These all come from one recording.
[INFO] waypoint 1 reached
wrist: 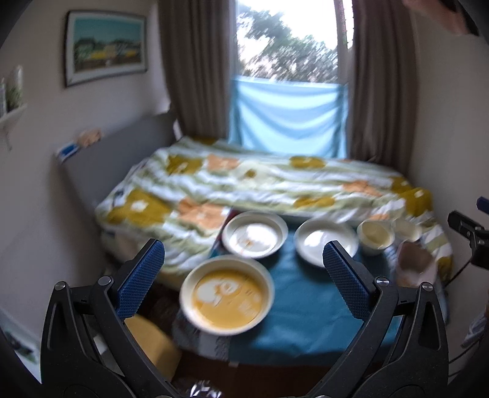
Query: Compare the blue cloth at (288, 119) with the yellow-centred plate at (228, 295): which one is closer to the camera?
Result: yellow-centred plate
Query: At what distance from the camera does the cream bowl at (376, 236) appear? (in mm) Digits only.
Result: 459
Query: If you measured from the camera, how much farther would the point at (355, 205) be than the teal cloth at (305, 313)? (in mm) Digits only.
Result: 500
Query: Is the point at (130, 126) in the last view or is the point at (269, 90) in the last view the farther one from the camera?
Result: point at (269, 90) in the last view
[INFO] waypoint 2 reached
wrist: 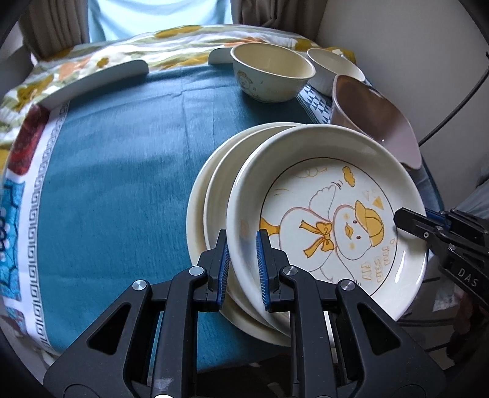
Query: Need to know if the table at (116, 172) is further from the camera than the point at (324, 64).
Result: No
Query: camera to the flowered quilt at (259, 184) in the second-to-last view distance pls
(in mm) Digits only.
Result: 1128
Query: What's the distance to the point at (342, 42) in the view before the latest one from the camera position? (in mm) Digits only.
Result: 1058
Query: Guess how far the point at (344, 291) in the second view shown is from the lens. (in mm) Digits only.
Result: 62
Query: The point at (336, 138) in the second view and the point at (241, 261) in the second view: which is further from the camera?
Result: point at (336, 138) in the second view
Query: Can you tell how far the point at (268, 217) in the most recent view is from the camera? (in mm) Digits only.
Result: 140
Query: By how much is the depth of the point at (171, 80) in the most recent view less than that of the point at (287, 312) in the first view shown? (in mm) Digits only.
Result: 95
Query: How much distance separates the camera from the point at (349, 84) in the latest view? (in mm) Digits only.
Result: 225
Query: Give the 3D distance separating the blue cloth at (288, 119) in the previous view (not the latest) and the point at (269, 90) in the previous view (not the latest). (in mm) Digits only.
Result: 301
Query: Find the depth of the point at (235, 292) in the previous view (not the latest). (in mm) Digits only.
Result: 387
